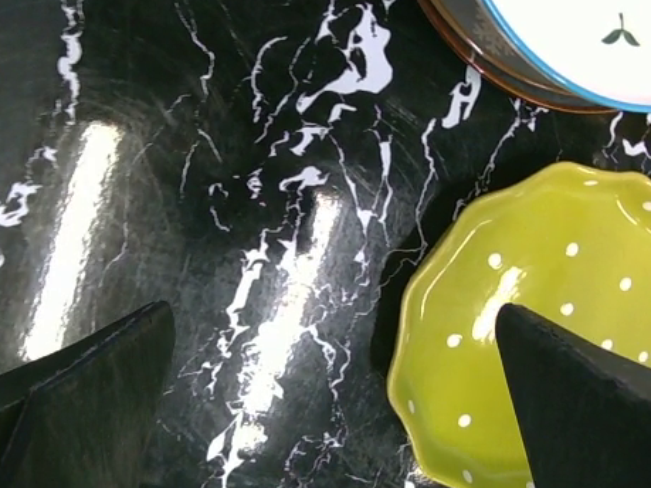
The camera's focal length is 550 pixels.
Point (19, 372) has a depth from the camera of 98 mm.
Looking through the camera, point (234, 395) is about 279 mm away.
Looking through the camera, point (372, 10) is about 257 mm away.
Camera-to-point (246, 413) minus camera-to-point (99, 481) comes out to 180 mm.
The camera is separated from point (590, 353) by 105 mm.
